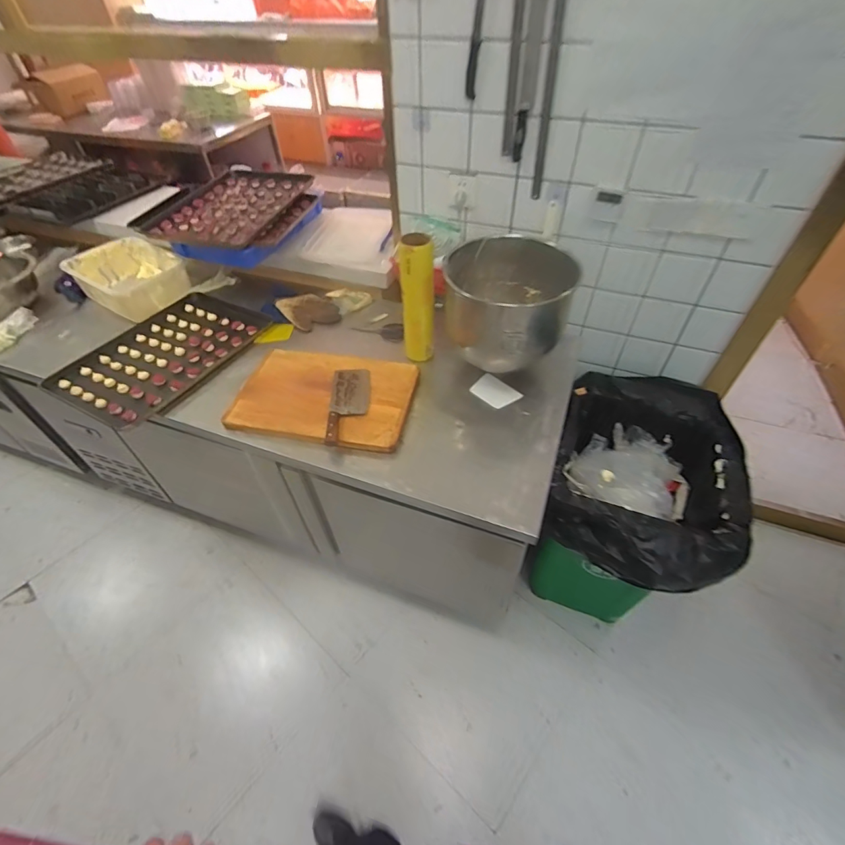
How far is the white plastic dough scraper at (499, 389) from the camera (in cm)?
122.7
